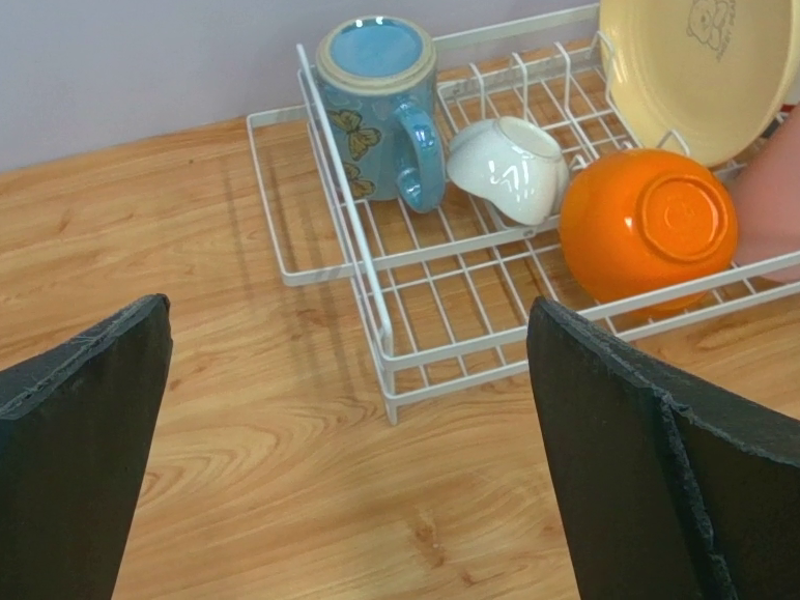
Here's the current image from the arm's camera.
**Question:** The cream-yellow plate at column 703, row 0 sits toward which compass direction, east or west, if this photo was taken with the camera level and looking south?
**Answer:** west

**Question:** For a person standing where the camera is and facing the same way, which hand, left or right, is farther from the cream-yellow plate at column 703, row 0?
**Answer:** left

